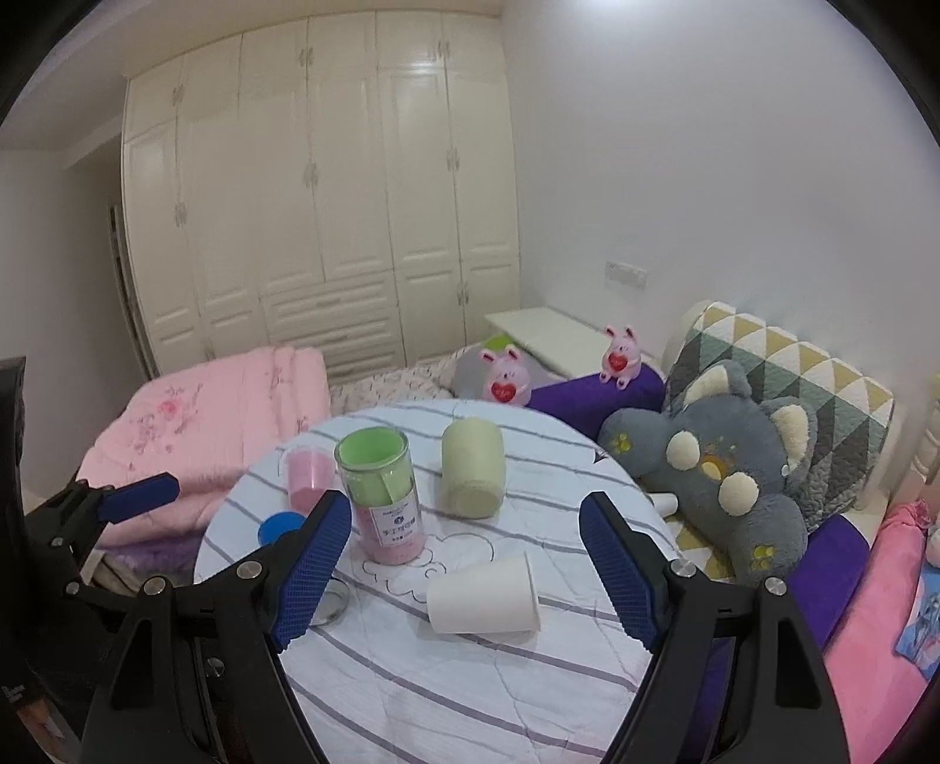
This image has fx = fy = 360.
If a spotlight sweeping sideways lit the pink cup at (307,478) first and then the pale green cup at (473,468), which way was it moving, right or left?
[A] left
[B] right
[B]
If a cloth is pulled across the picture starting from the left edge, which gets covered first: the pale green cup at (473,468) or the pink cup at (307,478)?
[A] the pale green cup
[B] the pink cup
[B]
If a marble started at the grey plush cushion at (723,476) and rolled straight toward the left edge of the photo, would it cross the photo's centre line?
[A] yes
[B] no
[A]
